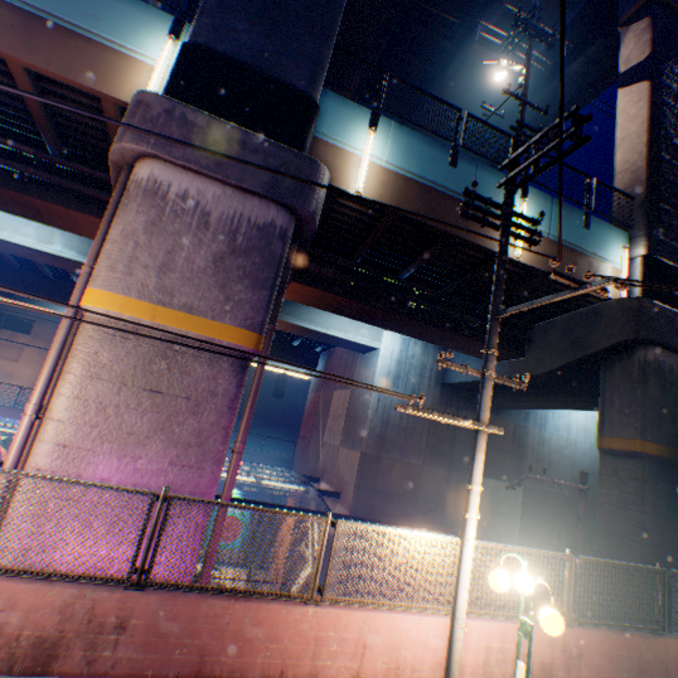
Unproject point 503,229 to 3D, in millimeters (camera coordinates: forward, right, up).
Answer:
(7549, 3129, 2080)

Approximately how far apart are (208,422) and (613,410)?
11548 mm

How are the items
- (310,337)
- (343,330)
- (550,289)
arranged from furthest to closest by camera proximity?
(310,337), (343,330), (550,289)

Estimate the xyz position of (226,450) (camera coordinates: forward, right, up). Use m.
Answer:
(7.72, -2.13, -2.10)

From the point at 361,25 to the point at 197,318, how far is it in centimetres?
2130

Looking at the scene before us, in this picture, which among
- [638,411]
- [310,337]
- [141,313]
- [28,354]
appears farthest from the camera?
[28,354]

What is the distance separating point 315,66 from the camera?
9.50 m

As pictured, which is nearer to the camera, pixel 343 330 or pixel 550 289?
pixel 550 289

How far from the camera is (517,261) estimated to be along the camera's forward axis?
37.8 ft

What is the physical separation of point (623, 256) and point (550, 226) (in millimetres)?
3059

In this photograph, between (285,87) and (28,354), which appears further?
(28,354)

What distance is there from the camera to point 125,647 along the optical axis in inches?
209

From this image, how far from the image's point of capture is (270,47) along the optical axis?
917 centimetres

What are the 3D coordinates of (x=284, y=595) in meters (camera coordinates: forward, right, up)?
(5.99, -0.80, -3.73)

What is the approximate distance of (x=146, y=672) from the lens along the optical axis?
5353mm

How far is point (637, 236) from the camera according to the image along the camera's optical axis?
42.1 ft

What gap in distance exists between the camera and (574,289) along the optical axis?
564 cm

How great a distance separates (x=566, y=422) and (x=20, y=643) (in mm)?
24009

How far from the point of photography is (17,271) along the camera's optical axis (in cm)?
2481

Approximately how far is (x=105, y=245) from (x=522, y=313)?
44.9 feet

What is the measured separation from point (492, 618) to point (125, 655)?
5784 millimetres

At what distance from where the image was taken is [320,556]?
6.19 metres

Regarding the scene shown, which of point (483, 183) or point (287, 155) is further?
point (483, 183)
